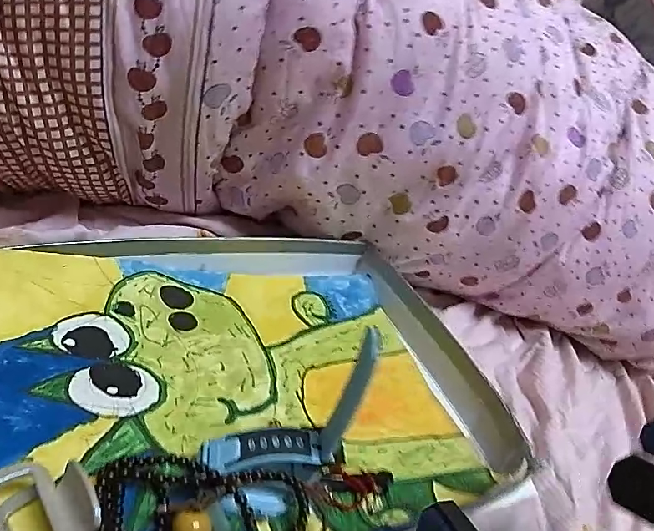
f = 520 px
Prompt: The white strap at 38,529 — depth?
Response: Depth: 179 millimeters.

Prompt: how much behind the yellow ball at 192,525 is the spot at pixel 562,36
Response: Roughly 225 millimeters.

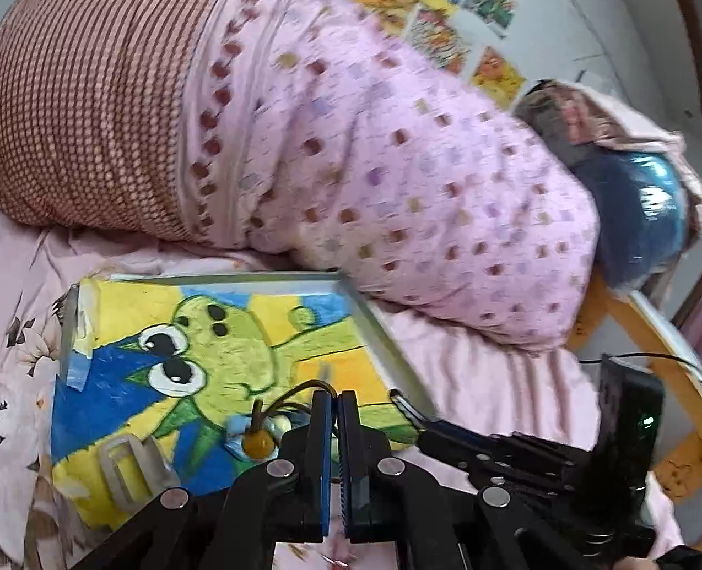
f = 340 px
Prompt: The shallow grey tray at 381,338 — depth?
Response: Depth: 413 millimeters.

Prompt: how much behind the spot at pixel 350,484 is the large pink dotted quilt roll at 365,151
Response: Roughly 264 millimeters.

